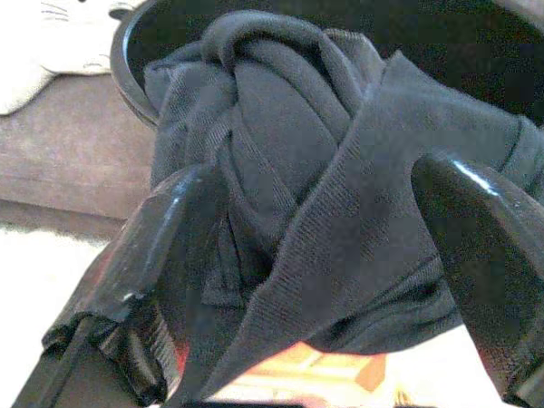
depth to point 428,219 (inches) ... 4
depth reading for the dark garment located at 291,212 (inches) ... 5
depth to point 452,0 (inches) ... 13
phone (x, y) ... no phone visible
